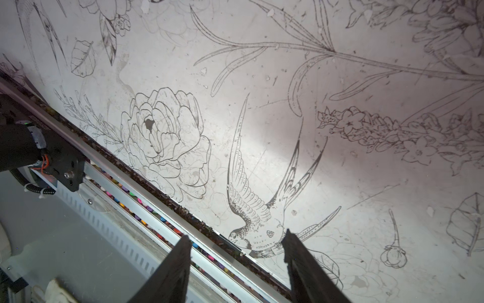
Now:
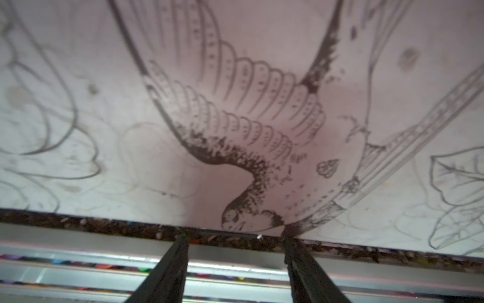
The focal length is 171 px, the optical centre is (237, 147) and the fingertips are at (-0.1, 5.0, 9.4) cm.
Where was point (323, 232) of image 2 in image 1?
[265, 262]
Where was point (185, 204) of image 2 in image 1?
[220, 222]
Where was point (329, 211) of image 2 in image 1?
[269, 252]
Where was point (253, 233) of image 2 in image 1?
[239, 247]
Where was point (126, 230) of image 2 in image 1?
[190, 220]
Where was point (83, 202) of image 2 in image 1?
[189, 204]
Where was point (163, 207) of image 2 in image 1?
[213, 219]
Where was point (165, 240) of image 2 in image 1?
[203, 233]
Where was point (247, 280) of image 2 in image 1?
[227, 273]
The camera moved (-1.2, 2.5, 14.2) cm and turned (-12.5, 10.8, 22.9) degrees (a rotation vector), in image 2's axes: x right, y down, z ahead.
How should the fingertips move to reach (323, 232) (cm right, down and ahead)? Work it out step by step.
Same point in image 1: (265, 262)
Lens distortion: small, but non-square pixels can throw off triangulation
Depth ≈ 8.5 cm
Right of the camera ≈ 4.3 cm
Down from the camera ≈ 3.9 cm
From the fingertips = (right, down, depth) − fingertips = (4.3, 3.9, 8.5) − (-0.1, 5.0, 9.4) = (4.4, -1.1, -0.9) cm
Would the fingertips close on that exact spot? maybe
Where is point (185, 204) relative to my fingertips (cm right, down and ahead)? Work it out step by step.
Same point in image 1: (220, 222)
Lens distortion: small, but non-square pixels can throw off triangulation
Depth ≈ 7.5 cm
Right of the camera = (x − centre x) × depth ÷ focal length = (185 − 237) × 7.5 ÷ 171 = -2.3 cm
Down from the camera = (y − centre y) × depth ÷ focal length = (204 − 147) × 7.5 ÷ 171 = 2.5 cm
From the fingertips = (right, down, depth) − fingertips = (-2.3, 2.5, 7.5) − (-0.1, 5.0, 9.4) = (-2.2, -2.5, -1.9) cm
Would the fingertips close on that exact spot? no
